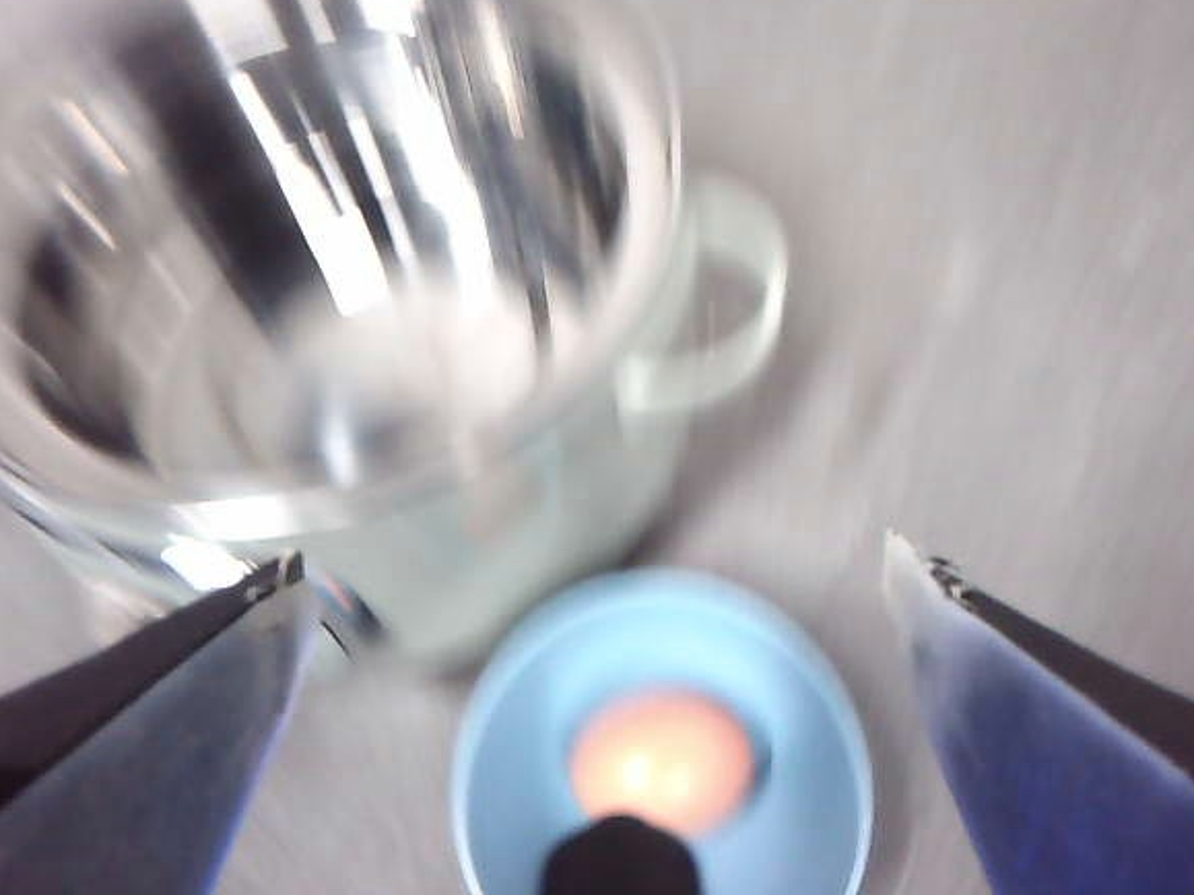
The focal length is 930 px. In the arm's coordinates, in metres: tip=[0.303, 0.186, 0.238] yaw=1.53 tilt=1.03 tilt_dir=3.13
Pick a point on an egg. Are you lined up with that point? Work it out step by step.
Egg: pixel (665, 755)
Where the gripper would land if lowered straight down: (624, 874)
Gap right in the image ≈ 0.014 m
Gap up in the image ≈ 0.032 m
Image right, in the arm's axes = (cos(yaw), sin(yaw)) = (cos(1.53), sin(1.53)) = (0.041, 0.999)
Image up, in the arm's axes = (-sin(yaw), cos(yaw)) = (-0.999, 0.041)
Move = gap right · image right + gap up · image up = 0.014 · (0.041, 0.999) + 0.032 · (-0.999, 0.041) = (-0.031, 0.015) m
Goal = tip + move = (0.303, 0.186) + (-0.031, 0.015) = (0.272, 0.201) m
Distance to move = √((-0.031)² + 0.015²) = 0.034 m
Lined up (within 0.02 m)? 0.034 ≥ 0.02, so no
